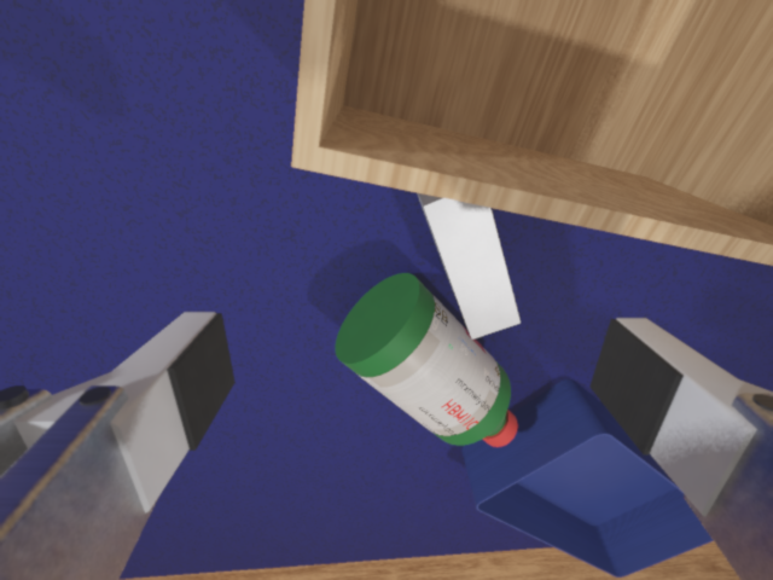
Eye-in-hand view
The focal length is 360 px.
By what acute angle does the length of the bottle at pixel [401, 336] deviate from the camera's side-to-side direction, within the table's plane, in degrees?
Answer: 49
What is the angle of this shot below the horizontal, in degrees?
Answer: 58
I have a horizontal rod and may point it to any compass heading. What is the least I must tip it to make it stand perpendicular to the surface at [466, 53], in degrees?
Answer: 90
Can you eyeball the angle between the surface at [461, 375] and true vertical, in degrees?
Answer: 51
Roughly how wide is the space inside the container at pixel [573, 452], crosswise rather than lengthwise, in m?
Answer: 0.124
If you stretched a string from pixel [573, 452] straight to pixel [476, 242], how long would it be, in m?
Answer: 0.306
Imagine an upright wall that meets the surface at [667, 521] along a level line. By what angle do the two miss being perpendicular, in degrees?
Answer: 90
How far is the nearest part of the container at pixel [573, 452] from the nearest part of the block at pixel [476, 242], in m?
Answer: 0.141
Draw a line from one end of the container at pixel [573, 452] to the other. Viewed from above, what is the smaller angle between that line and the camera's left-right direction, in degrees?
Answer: 42
